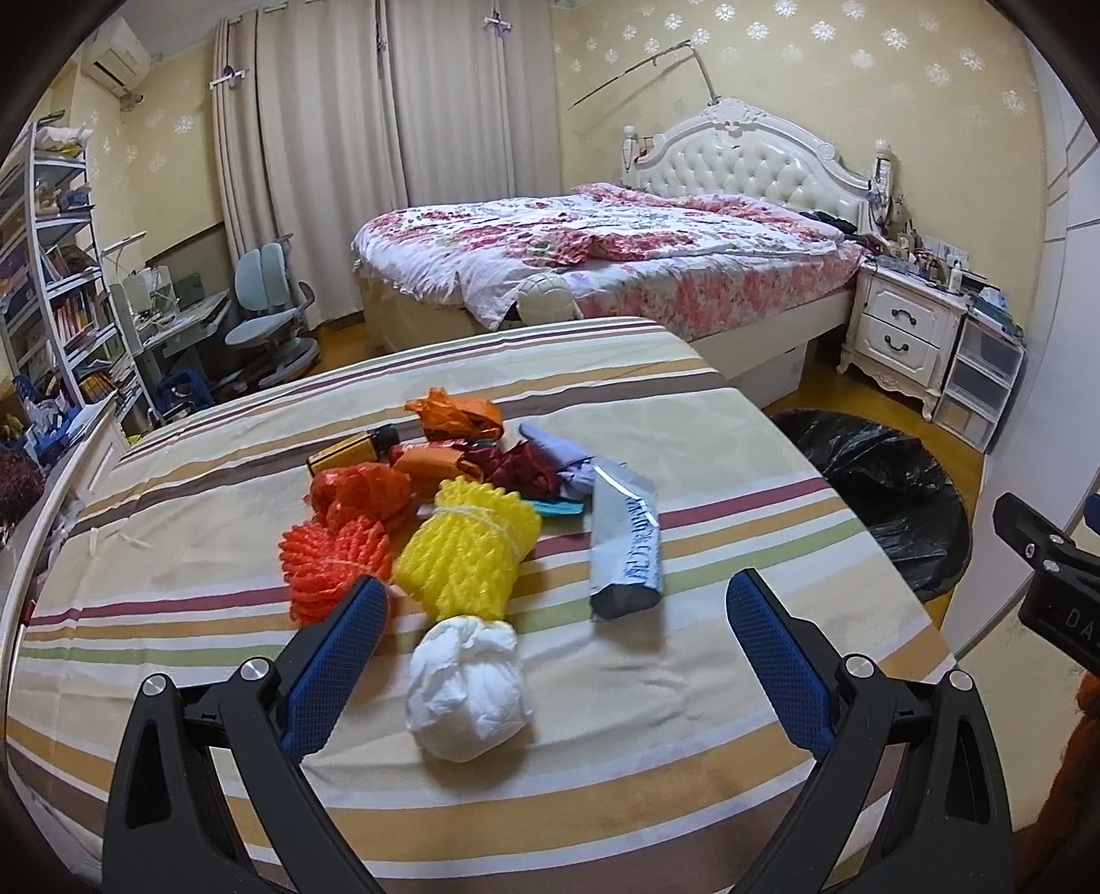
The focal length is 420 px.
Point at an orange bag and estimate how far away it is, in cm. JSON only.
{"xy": [445, 417], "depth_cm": 26.5}
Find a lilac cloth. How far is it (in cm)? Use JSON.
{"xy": [563, 454], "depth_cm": 24.9}
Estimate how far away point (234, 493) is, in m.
0.27
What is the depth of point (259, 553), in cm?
22.4
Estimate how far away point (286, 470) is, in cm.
29.2
